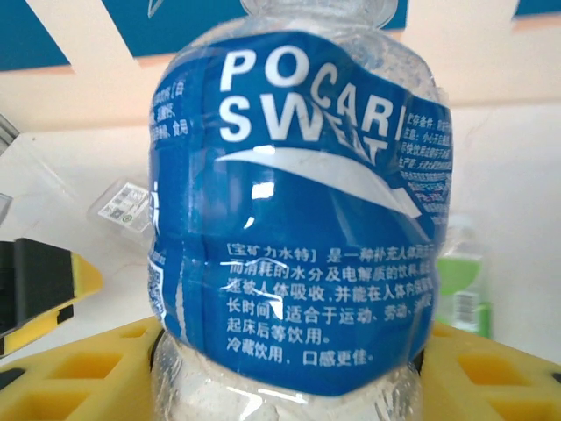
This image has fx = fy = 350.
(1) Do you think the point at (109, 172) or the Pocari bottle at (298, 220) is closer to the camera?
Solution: The Pocari bottle at (298, 220)
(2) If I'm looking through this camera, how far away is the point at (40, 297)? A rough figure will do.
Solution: 24 cm
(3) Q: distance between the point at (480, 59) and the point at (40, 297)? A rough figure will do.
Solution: 56 cm
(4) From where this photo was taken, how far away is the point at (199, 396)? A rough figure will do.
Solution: 7 cm
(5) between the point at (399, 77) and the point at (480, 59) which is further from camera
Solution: The point at (480, 59)
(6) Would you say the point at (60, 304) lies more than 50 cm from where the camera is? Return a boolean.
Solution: False
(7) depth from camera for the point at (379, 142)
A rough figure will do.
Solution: 7 cm
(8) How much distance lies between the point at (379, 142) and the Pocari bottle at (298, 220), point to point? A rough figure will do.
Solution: 2 cm
